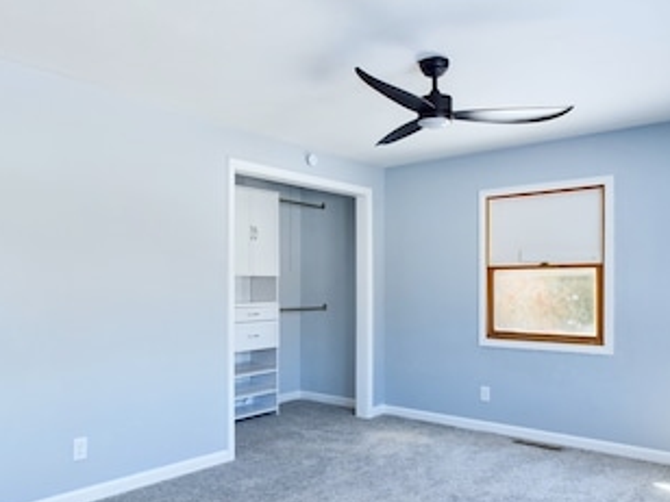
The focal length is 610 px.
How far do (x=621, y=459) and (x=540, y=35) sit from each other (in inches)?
127

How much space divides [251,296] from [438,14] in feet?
13.4

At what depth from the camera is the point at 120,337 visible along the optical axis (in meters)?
3.87

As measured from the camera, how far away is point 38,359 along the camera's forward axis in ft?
11.3

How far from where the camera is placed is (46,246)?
3510 mm

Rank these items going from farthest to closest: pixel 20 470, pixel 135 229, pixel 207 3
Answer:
pixel 135 229 > pixel 20 470 > pixel 207 3

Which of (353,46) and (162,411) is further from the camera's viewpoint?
(162,411)

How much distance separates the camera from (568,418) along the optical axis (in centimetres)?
491

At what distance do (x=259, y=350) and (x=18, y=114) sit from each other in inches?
137

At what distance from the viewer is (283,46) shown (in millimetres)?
3102

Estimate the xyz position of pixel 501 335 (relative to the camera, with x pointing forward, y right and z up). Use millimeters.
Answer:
(5360, 1454, -752)

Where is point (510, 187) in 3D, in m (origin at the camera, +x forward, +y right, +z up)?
(5.32, 1.50, 0.53)

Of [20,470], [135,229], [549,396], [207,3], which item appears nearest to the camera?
[207,3]

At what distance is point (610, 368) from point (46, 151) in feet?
13.8

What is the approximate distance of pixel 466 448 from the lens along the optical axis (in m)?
4.79

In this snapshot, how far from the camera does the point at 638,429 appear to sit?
15.0ft

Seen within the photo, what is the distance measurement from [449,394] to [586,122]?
264 cm

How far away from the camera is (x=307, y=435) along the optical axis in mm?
5243

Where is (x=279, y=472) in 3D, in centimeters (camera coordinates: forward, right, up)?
(421, -39, -154)

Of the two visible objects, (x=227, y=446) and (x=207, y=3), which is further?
(x=227, y=446)

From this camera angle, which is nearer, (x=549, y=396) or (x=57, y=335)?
(x=57, y=335)

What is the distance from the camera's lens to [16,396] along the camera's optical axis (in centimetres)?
334

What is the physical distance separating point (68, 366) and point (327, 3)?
2.50 meters
